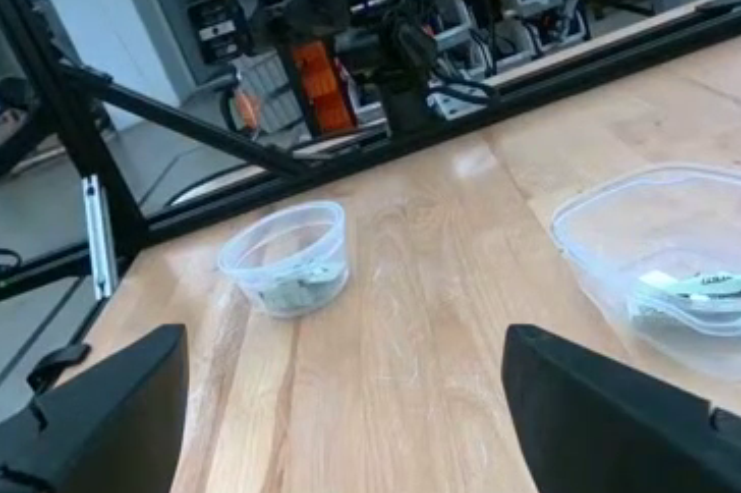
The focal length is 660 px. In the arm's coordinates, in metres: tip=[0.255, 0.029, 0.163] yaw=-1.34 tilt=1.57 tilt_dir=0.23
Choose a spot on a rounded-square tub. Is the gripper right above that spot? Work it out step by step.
Rounded-square tub: at (717, 276)
Going straight down, the gripper lands: below the picture
Offset right in the picture ~ 0.168 m
Offset up in the picture ~ 0.215 m
Picture right, in the arm's axes = (cos(yaw), sin(yaw)) = (cos(-1.34), sin(-1.34)) = (0.229, -0.973)
Picture up, in the arm's axes = (-sin(yaw), cos(yaw)) = (0.973, 0.229)
Move = offset right * picture right + offset up * picture up = 0.168 * (0.229, -0.973) + 0.215 * (0.973, 0.229) = (0.248, -0.114) m
Target = tip + move = (0.255, 0.029) + (0.248, -0.114) = (0.503, -0.085) m
Distance to move = sqrt(0.248**2 + (-0.114)**2) = 0.273 m
Lined up (within 0.02 m)? 0.273 >= 0.02, so no
